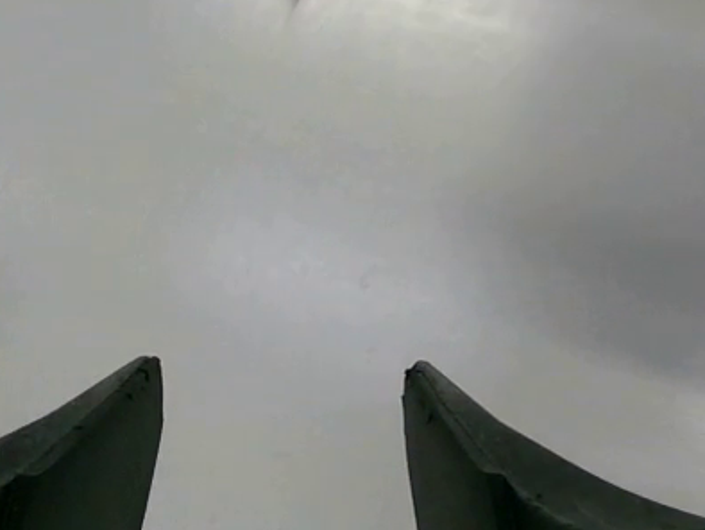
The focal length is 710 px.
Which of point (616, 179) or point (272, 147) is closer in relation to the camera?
point (616, 179)

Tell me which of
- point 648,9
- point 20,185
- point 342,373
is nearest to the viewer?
point 648,9

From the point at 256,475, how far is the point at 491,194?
188mm

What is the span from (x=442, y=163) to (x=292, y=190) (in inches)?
2.53

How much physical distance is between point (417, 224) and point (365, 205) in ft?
0.073

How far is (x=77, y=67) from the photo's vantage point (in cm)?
30.9

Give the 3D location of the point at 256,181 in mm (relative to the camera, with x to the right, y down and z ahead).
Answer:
(-41, -35, 295)

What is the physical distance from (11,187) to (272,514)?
0.214 metres

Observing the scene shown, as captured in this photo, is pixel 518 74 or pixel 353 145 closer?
pixel 518 74

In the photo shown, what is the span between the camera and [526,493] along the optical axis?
80 mm

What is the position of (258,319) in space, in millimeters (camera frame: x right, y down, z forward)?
(-43, 25, 318)

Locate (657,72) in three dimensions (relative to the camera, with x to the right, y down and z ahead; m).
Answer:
(0.097, -0.061, 0.231)

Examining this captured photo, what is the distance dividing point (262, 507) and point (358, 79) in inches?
8.69

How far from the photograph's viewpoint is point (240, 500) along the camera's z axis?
36.2cm

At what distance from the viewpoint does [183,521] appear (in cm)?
38.4

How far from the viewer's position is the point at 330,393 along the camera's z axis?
318 mm

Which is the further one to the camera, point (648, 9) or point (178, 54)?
point (178, 54)

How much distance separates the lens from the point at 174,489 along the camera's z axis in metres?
0.377

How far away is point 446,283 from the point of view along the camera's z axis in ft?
0.919

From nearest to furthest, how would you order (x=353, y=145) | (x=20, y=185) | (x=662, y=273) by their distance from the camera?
(x=662, y=273), (x=353, y=145), (x=20, y=185)

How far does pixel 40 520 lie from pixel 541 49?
21.5cm

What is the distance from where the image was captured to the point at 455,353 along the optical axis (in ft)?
0.948

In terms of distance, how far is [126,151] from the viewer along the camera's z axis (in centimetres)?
31.4
